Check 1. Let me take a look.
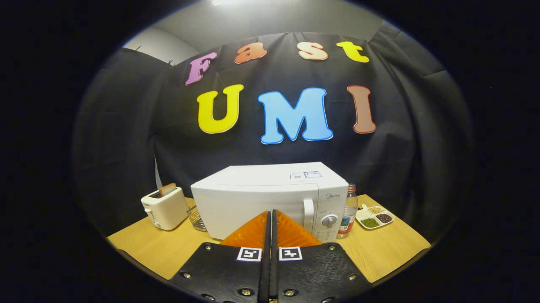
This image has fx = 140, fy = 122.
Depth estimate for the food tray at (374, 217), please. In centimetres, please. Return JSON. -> {"value_cm": 37.8}
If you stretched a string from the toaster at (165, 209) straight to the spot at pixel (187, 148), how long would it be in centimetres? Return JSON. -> {"value_cm": 46.7}
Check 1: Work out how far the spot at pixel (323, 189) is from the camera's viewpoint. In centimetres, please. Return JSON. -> {"value_cm": 27.4}
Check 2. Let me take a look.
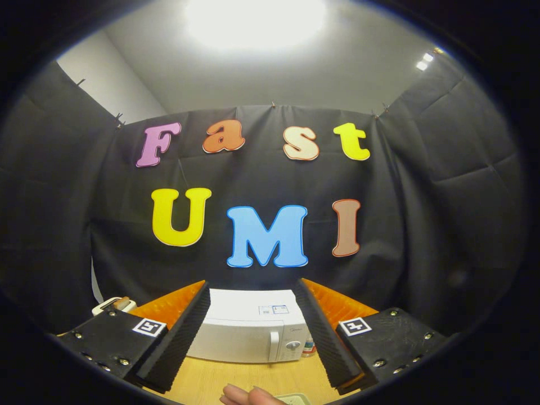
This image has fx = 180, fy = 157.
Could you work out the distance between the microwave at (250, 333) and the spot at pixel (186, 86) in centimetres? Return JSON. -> {"value_cm": 259.7}
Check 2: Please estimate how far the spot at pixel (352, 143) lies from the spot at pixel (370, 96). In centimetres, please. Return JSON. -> {"value_cm": 161.4}
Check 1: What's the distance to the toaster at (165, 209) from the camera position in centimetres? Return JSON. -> {"value_cm": 36.6}
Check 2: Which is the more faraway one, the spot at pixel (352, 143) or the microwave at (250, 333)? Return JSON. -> {"value": "spot at pixel (352, 143)"}
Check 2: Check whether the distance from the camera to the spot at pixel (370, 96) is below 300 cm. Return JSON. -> {"value": true}
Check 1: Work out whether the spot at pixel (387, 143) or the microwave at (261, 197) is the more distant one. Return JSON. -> {"value": "spot at pixel (387, 143)"}
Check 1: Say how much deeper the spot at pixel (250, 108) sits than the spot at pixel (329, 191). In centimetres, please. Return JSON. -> {"value_cm": 36.9}
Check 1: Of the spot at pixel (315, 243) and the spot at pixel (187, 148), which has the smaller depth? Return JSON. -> {"value": "spot at pixel (315, 243)"}
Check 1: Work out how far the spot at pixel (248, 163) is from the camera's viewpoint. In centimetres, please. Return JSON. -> {"value_cm": 67.7}
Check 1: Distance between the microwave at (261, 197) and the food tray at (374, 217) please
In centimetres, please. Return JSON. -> {"value_cm": 45.7}
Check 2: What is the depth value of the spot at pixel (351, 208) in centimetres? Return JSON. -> {"value_cm": 78.9}
